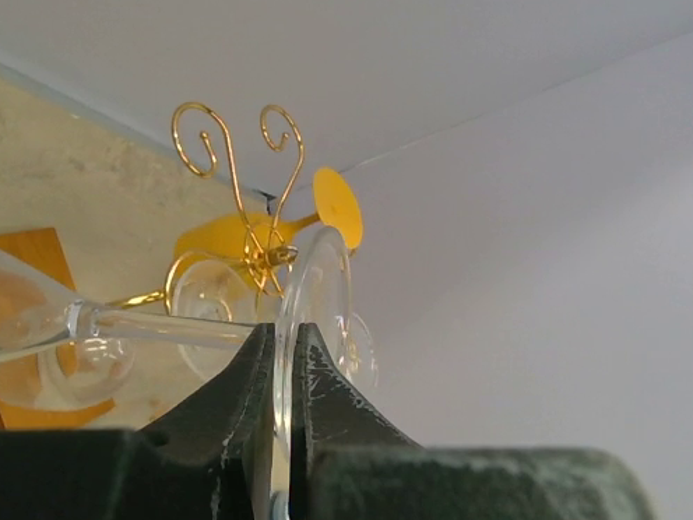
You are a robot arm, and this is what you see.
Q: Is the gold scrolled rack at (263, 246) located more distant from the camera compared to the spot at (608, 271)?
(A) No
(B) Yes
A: A
